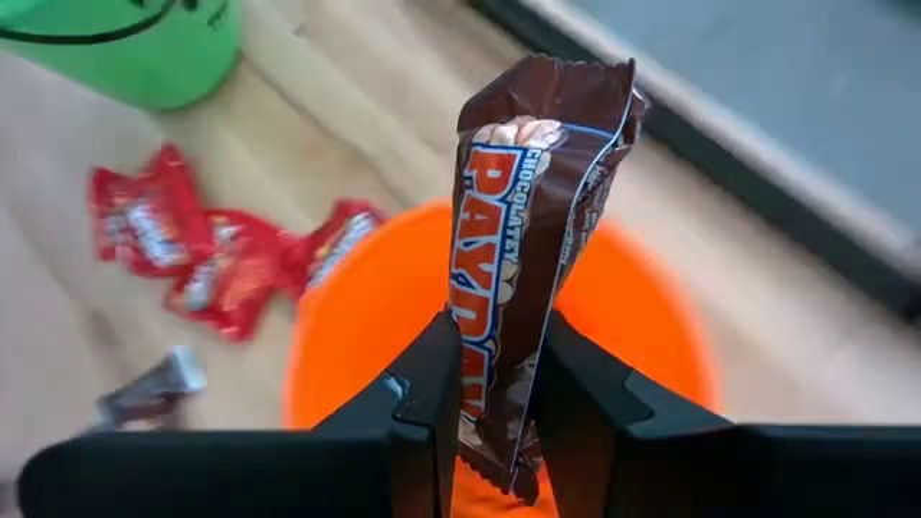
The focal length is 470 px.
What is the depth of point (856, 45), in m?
0.286
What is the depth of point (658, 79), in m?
0.290
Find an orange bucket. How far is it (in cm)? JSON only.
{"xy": [366, 311], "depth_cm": 20.2}
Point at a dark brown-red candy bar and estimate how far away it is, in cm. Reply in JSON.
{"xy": [549, 124], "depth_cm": 8.6}
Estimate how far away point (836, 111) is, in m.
0.274
